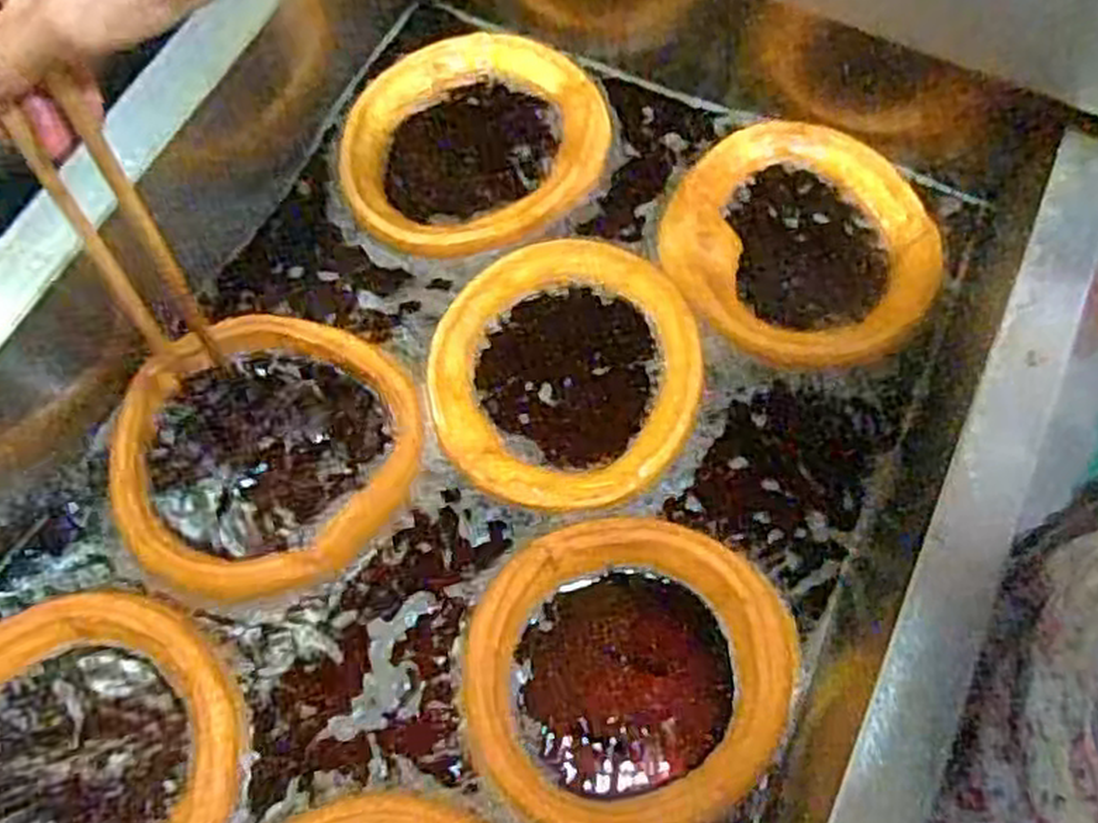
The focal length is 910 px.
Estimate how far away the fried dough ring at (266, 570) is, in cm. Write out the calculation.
Edge pixels: (107, 460), (423, 460)
True size: about 19.6 cm
Apparent size = 423 - 107 = 316 px
Depth = focal length * true size / apparent size = 910 * 19.6 / 316 = 56.4 cm
